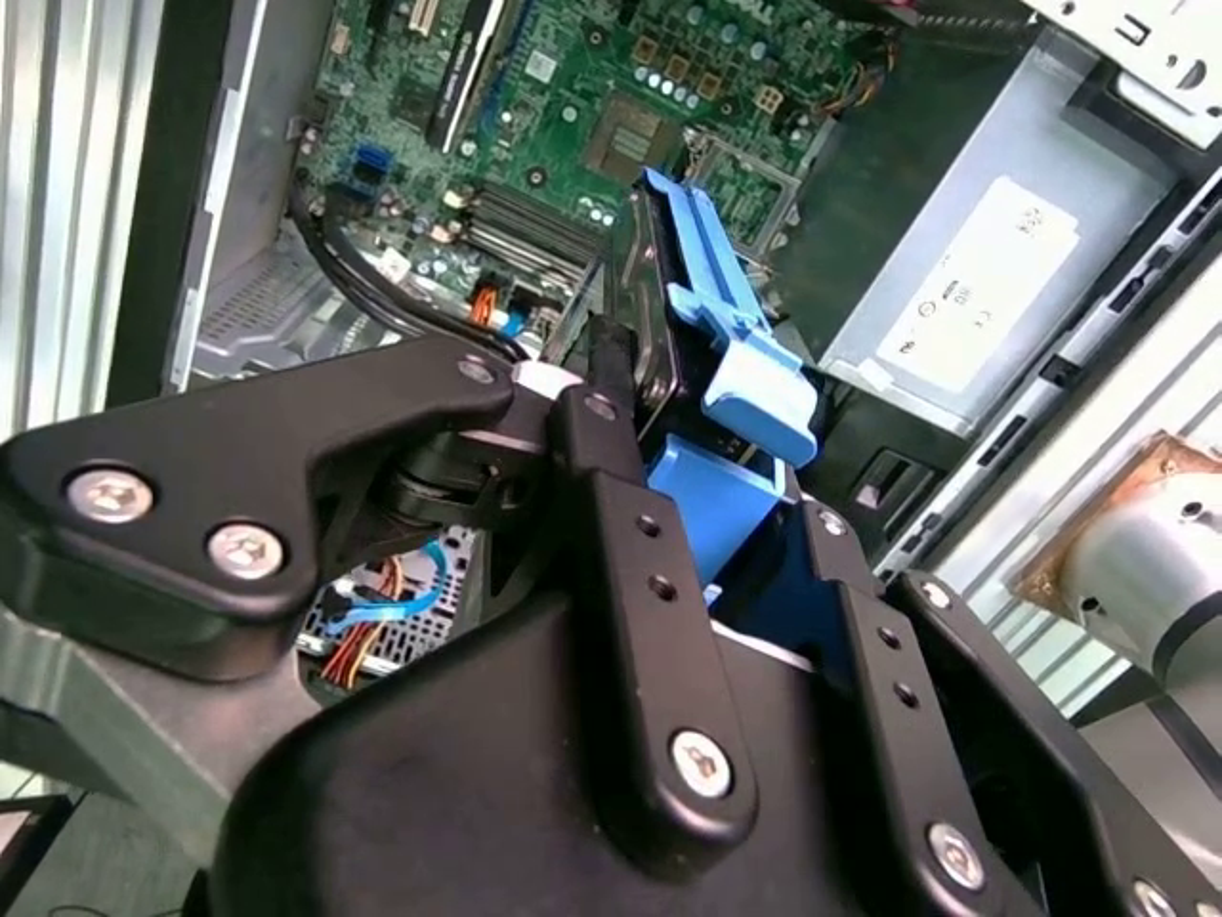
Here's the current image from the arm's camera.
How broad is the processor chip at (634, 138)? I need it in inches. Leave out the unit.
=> 1.6
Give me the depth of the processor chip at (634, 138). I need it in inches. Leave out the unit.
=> 15.6
